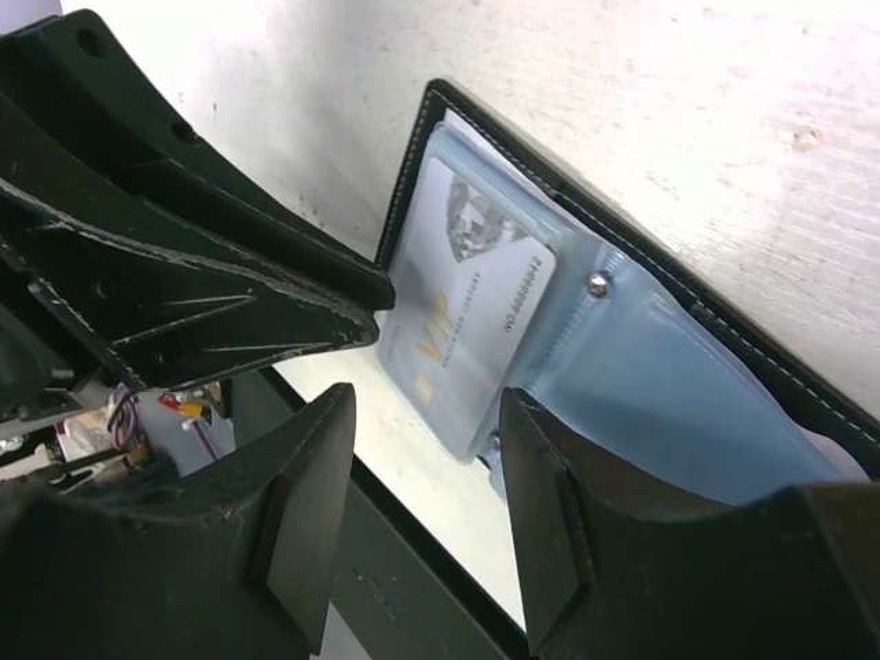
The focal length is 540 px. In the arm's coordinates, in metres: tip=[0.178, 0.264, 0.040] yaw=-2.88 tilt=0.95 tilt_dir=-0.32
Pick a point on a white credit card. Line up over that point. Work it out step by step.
White credit card: pixel (472, 275)
Spot straight below the gripper: (485, 370)
Gap right in the picture ≈ -0.006 m
Gap up in the picture ≈ 0.028 m
Picture right, in the arm's axes = (cos(yaw), sin(yaw)) = (cos(-2.88), sin(-2.88)) = (-0.966, -0.259)
Picture up, in the arm's axes = (-sin(yaw), cos(yaw)) = (0.259, -0.966)
Move = gap right × picture right + gap up × picture up = -0.006 × (-0.966, -0.259) + 0.028 × (0.259, -0.966) = (0.013, -0.025) m
New position = tip + move = (0.178, 0.264) + (0.013, -0.025) = (0.191, 0.239) m
Distance to move = √(0.013² + (-0.025)²) = 0.028 m
Lined up already (within 0.02 m)? 0.028 ≥ 0.02, so no
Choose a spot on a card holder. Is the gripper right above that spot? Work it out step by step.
Card holder: pixel (622, 360)
Spot straight below the gripper: (485, 370)
Gap right in the picture ≈ 0.040 m
Gap up in the picture ≈ 0.016 m
Picture right, in the arm's axes = (cos(yaw), sin(yaw)) = (cos(-2.88), sin(-2.88)) = (-0.966, -0.259)
Picture up, in the arm's axes = (-sin(yaw), cos(yaw)) = (0.259, -0.966)
Move = gap right × picture right + gap up × picture up = 0.040 × (-0.966, -0.259) + 0.016 × (0.259, -0.966) = (-0.034, -0.026) m
New position = tip + move = (0.178, 0.264) + (-0.034, -0.026) = (0.144, 0.238) m
Distance to move = √((-0.034)² + (-0.026)²) = 0.043 m
Lined up (within 0.02 m)? 0.043 ≥ 0.02, so no
